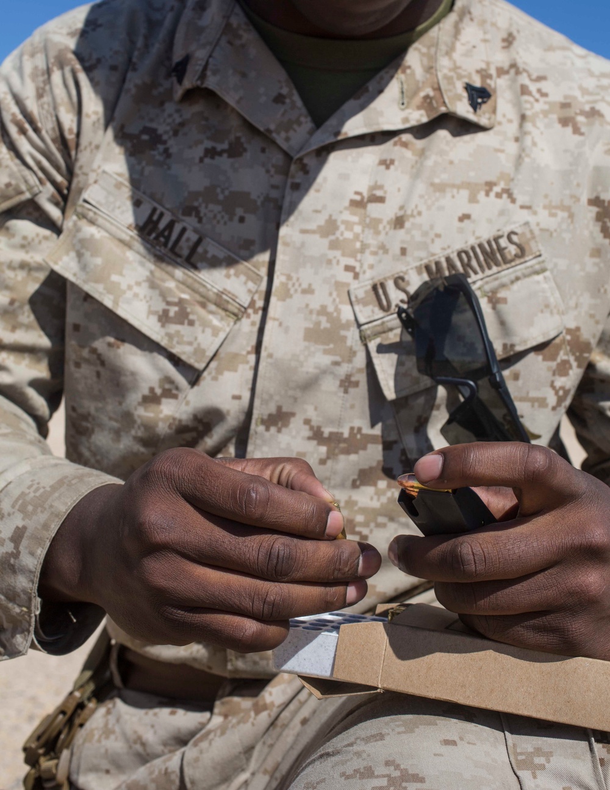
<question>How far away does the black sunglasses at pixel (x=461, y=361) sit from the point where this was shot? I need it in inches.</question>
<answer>25.5</answer>
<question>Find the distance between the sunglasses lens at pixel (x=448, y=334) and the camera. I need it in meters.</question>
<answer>0.648</answer>
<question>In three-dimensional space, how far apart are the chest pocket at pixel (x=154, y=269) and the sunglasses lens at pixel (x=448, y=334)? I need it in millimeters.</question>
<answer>182</answer>
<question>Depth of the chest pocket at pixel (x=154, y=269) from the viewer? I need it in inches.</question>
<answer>26.9</answer>
